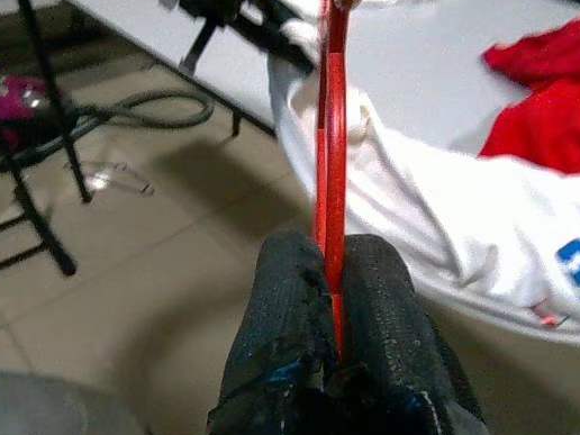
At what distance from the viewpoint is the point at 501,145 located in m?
0.400

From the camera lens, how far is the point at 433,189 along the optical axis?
335 millimetres

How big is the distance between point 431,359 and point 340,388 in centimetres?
1.3

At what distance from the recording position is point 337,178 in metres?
0.090

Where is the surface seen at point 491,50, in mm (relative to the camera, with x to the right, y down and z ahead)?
(266, -220, 598)

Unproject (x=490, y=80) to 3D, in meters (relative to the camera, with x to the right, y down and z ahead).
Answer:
(0.247, -0.169, 0.559)

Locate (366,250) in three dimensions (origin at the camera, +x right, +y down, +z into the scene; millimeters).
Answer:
(14, 6, 83)

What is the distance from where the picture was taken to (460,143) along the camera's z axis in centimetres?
44.1

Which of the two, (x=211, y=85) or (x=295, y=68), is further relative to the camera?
(x=211, y=85)

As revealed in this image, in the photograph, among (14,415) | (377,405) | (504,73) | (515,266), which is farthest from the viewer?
(504,73)

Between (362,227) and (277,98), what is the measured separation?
0.128 metres

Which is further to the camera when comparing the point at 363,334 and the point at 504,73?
the point at 504,73

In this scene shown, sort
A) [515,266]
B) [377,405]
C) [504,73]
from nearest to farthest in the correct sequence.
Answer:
[377,405]
[515,266]
[504,73]

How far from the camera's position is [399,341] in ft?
0.204

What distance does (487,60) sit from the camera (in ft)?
1.938

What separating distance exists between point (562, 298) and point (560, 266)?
0.85 inches

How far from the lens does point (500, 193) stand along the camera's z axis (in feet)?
1.086

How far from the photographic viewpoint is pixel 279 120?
14.85 inches

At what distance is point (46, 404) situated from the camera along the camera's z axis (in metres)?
0.420

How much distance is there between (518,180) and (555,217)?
3.7 cm

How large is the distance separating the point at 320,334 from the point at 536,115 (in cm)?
40.1

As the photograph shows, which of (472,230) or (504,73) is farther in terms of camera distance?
(504,73)
